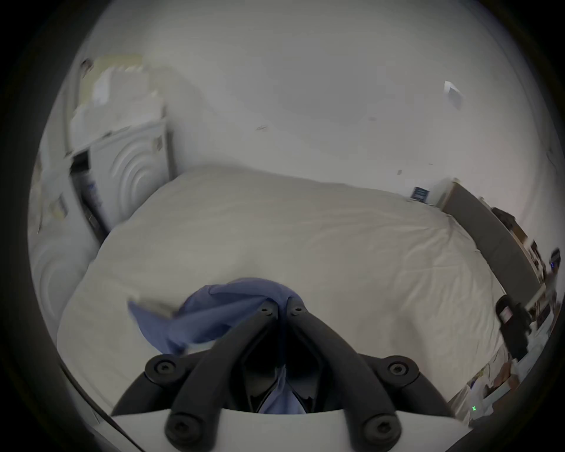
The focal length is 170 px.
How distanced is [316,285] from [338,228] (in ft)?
0.933

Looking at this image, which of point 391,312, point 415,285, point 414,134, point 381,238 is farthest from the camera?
point 414,134

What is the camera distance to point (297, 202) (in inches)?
28.98

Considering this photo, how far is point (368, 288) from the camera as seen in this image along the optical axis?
423 millimetres

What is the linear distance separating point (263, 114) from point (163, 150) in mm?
644

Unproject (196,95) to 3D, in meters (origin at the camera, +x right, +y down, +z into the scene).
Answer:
(-0.526, -0.798, 0.721)

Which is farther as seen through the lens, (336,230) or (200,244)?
(336,230)

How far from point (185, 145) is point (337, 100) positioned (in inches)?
39.12

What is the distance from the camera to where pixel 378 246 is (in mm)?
569

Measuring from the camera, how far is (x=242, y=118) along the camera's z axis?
834mm

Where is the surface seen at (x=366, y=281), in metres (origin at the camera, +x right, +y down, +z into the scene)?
(0.251, 0.166, 0.442)

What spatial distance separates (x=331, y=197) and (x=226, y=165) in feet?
2.295

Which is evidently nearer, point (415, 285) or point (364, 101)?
point (415, 285)

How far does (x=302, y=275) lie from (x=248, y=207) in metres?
0.355

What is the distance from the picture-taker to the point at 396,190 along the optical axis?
106.2 centimetres

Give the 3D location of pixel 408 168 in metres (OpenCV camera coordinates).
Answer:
(0.909, -0.422, 0.946)

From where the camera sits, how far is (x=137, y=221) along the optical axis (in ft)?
1.593

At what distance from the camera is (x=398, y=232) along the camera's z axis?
2.156ft

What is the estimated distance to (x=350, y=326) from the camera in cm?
33.6

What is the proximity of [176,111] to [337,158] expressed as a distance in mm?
1101

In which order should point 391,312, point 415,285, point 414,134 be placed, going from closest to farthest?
point 391,312 < point 415,285 < point 414,134

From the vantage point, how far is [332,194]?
2.863 ft

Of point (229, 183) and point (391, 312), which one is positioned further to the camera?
point (229, 183)
